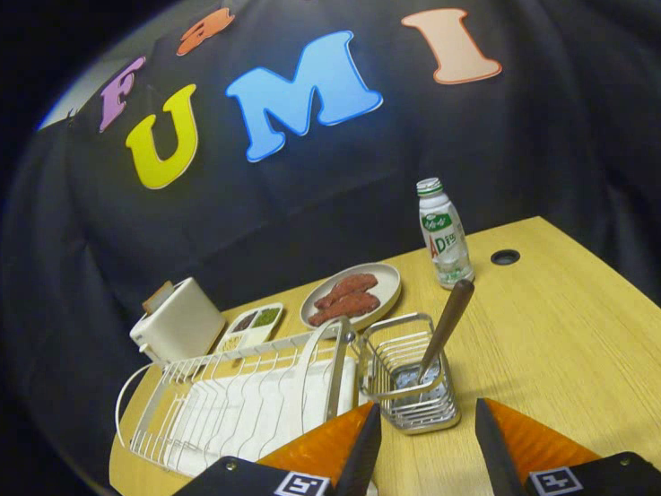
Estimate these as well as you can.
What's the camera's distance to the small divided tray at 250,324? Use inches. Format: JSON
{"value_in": 24.8}
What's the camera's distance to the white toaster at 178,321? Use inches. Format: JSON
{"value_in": 22.7}
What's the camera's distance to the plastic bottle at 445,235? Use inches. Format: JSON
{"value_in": 15.2}
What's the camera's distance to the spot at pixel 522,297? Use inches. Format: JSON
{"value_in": 12.9}
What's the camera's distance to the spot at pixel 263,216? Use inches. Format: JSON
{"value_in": 28.6}
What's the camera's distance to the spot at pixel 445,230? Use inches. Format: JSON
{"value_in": 15.1}
